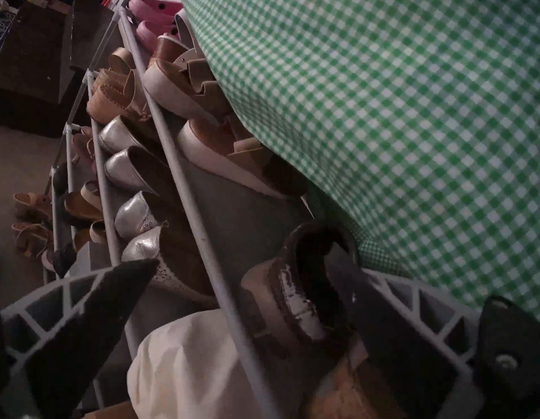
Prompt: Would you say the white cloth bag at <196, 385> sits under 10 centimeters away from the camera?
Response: Nope.

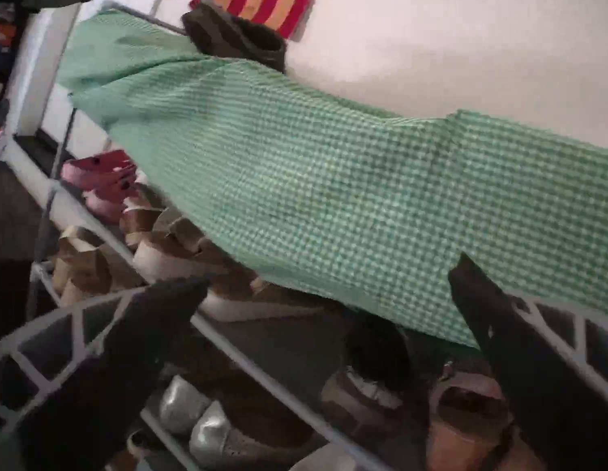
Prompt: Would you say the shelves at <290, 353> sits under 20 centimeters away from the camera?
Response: Nope.

